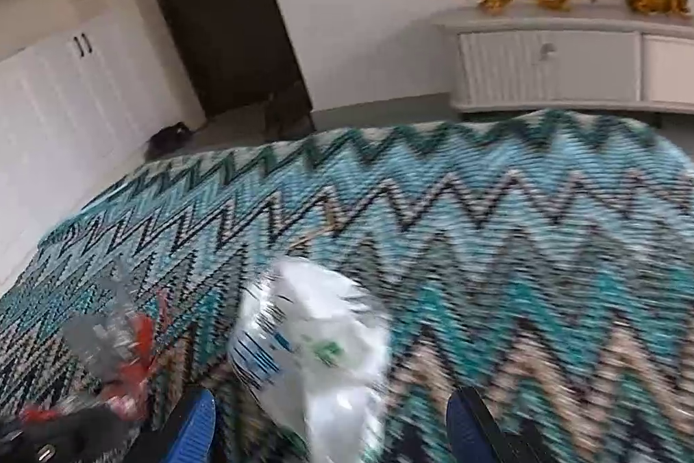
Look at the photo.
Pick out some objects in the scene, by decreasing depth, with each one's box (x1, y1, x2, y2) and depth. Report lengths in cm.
- black bag: [147, 122, 193, 160]; 217.3 cm
- white cabinet: [83, 13, 174, 143]; 193.2 cm
- white cabinet: [74, 24, 140, 164]; 187.6 cm
- white cabinet: [36, 32, 128, 175]; 181.9 cm
- white cabinet: [17, 44, 99, 228]; 172.6 cm
- white cabinet: [458, 31, 639, 106]; 104.2 cm

